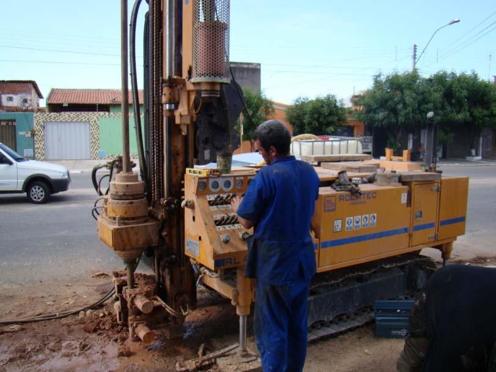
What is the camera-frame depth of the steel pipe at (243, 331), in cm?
385.2
